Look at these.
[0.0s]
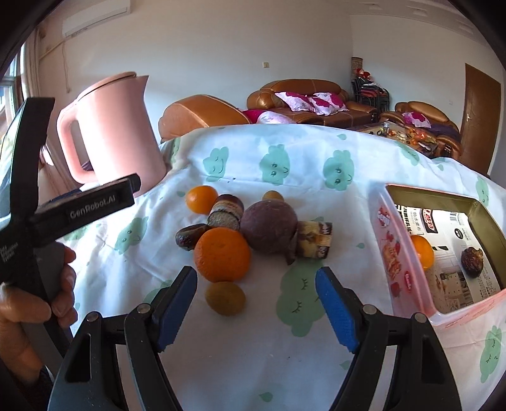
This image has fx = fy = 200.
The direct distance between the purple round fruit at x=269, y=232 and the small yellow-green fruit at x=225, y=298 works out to 6.1 centimetres.
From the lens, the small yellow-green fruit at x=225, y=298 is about 12.8 centimetres away.
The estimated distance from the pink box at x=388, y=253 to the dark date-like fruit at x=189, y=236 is 18.2 centimetres.
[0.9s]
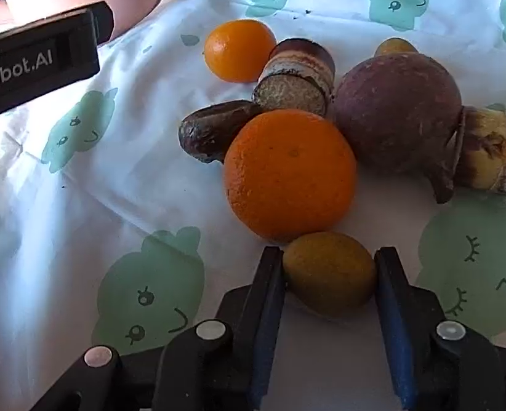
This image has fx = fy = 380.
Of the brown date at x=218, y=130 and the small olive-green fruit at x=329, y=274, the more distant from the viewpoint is the brown date.
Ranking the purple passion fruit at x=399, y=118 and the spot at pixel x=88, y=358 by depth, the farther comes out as the purple passion fruit at x=399, y=118.
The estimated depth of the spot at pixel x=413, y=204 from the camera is 13.7 centimetres.
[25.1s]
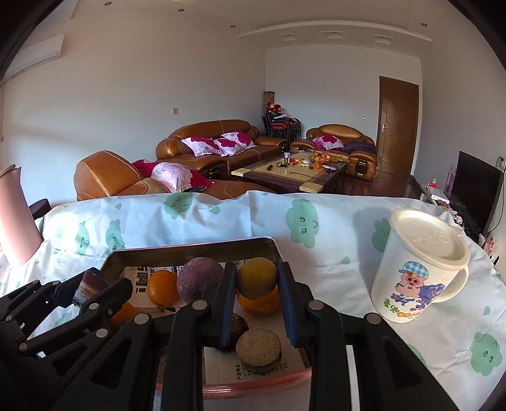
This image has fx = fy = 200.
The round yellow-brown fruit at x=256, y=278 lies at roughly 10.8 centimetres from the camera.
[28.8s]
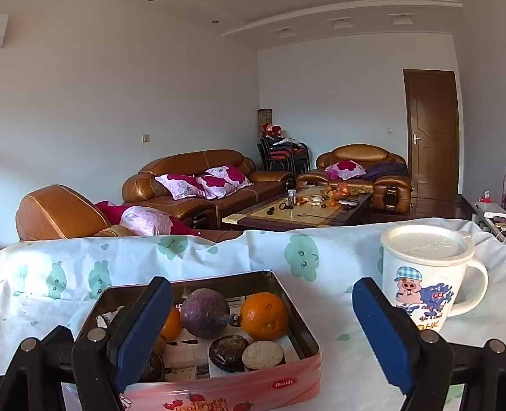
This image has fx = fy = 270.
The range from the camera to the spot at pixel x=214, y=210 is 239.8 centimetres.
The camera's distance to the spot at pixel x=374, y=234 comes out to 34.2 centimetres.
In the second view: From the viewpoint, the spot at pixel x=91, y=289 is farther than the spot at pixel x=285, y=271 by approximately 2.9 centimetres.
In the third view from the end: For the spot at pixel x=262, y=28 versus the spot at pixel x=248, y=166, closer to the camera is the spot at pixel x=248, y=166.
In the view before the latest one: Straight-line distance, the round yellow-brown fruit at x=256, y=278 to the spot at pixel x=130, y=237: 23.3 centimetres.
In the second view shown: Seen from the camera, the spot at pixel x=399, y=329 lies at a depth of 8.1 centimetres.
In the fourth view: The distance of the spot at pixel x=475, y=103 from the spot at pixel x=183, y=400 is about 410.2 centimetres.
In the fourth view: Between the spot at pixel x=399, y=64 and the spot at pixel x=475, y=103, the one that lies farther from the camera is the spot at pixel x=399, y=64.
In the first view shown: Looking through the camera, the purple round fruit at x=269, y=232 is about 15.4 centimetres away.
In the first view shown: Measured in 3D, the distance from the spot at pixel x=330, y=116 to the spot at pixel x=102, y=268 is 256.4 centimetres.
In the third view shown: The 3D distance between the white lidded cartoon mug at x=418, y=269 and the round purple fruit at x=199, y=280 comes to 18.9 centimetres.
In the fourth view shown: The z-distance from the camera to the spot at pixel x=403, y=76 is 337.2 centimetres.
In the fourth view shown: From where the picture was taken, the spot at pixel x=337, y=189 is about 217.2 centimetres away.
